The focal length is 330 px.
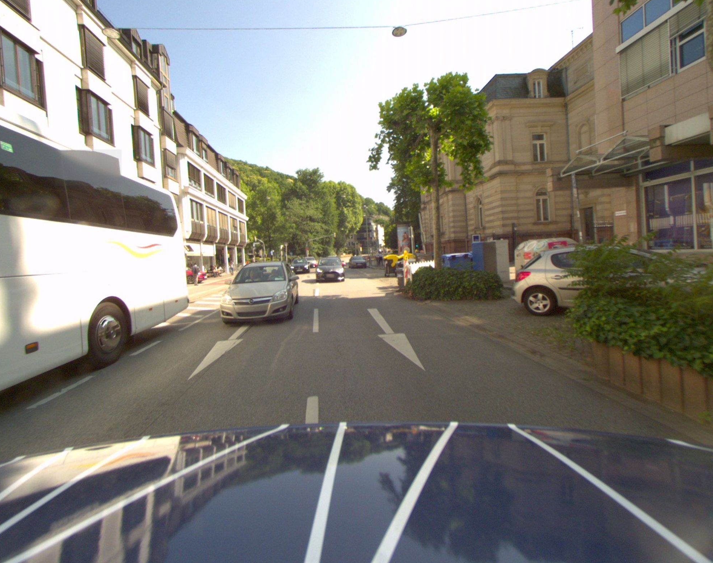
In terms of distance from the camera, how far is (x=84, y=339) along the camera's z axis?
468 cm

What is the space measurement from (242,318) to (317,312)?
2.85 m

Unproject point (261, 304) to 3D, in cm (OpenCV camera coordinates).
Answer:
(-215, 51, 739)

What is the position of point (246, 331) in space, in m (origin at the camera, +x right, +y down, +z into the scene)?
(-2.57, 1.15, 7.64)

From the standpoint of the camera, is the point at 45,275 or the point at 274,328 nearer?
the point at 45,275

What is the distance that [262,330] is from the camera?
765 cm

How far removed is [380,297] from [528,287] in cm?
595

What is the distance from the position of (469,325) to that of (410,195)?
45353 millimetres

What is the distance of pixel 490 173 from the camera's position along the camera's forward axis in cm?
2579

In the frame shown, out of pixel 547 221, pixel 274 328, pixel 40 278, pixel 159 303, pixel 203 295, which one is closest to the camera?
pixel 40 278

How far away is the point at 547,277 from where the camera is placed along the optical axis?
23.3 feet

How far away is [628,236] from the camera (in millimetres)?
13750

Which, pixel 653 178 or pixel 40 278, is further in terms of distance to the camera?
pixel 653 178

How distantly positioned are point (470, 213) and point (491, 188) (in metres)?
4.20

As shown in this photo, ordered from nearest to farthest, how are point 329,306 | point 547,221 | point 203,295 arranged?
point 329,306
point 203,295
point 547,221

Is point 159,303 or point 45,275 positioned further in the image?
point 159,303

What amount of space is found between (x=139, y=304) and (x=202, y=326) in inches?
112

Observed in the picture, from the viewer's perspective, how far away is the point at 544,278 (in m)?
7.17

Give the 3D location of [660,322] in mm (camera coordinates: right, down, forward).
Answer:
(3372, 449, 3836)

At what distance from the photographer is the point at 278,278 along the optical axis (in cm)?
965

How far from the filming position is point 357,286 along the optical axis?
1741cm

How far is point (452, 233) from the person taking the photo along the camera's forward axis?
31078mm

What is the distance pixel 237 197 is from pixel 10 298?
144 feet
